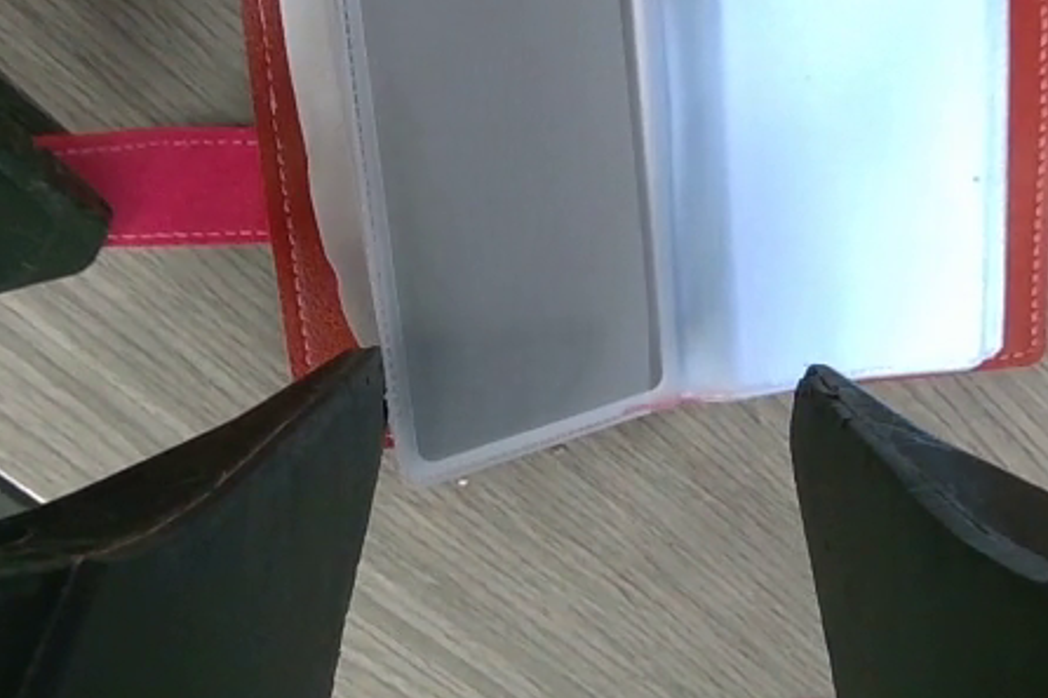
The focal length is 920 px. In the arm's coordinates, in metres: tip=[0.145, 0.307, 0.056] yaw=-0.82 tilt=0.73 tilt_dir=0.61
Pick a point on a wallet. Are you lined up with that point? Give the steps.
Wallet: pixel (647, 130)
Going straight down, the gripper lands at: (570, 350)
Offset right in the picture ≈ 0.016 m
Offset up in the picture ≈ 0.041 m
Picture right, in the arm's axes = (cos(yaw), sin(yaw)) = (cos(-0.82), sin(-0.82)) = (0.682, -0.731)
Picture up, in the arm's axes = (-sin(yaw), cos(yaw)) = (0.731, 0.682)
Move = offset right × picture right + offset up × picture up = 0.016 × (0.682, -0.731) + 0.041 × (0.731, 0.682) = (0.041, 0.016) m
Target = tip + move = (0.145, 0.307) + (0.041, 0.016) = (0.186, 0.323) m
Distance to move = √(0.041² + 0.016²) = 0.044 m
Lined up (within 0.02 m)? 0.044 ≥ 0.02, so no
